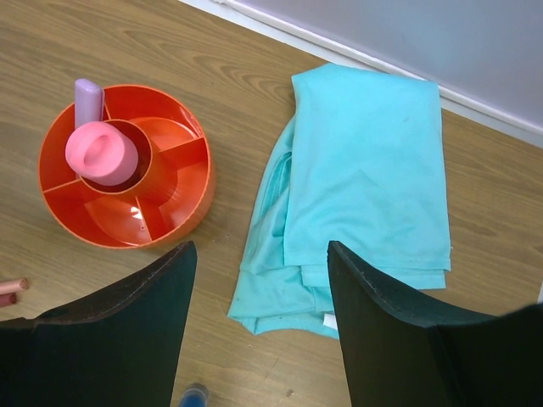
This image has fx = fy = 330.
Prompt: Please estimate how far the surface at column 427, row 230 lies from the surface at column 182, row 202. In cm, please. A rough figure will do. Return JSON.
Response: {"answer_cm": 28}

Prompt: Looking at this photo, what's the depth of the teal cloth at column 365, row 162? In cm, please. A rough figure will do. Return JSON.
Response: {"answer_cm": 38}

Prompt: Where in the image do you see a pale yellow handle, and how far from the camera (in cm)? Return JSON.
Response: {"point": null, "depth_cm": null}

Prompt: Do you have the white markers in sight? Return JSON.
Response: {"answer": false}

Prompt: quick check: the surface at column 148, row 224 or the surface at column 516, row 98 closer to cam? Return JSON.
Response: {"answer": "surface at column 148, row 224"}

